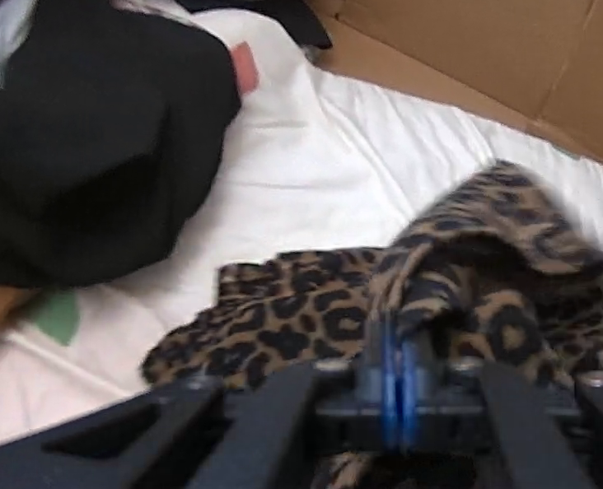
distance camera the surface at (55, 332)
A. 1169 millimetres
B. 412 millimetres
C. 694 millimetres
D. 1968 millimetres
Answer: B
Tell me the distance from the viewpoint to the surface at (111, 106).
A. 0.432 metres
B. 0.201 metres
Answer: A
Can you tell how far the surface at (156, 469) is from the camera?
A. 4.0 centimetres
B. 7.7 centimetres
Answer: B
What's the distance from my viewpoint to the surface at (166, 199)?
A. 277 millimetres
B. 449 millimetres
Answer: B
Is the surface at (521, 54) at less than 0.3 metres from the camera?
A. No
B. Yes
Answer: A
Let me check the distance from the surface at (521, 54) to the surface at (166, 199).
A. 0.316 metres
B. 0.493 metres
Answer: B
